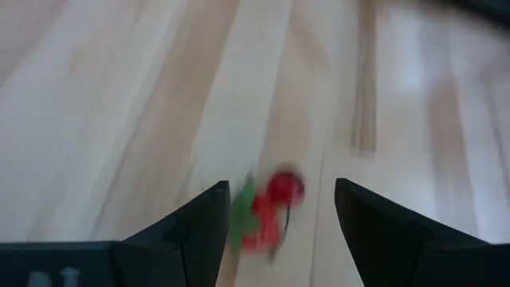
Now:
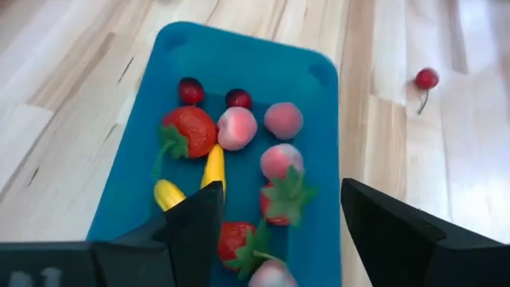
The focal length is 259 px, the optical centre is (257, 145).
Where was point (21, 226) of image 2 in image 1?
out of view
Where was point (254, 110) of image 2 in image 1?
out of view
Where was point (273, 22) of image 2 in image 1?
out of view
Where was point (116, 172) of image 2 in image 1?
out of view
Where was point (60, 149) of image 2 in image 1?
out of view
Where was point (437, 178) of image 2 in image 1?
out of view
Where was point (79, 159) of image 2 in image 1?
out of view
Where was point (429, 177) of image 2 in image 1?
out of view
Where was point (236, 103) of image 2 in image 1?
out of view
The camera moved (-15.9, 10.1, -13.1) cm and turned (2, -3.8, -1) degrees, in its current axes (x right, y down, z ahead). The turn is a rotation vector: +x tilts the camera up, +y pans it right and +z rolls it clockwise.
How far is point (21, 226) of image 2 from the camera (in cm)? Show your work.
Same point in image 1: out of view, so can't triangulate
Depth by eye ≈ 17.0 cm
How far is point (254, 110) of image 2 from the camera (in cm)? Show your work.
Same point in image 1: out of view, so can't triangulate
Depth by eye ≈ 23.2 cm
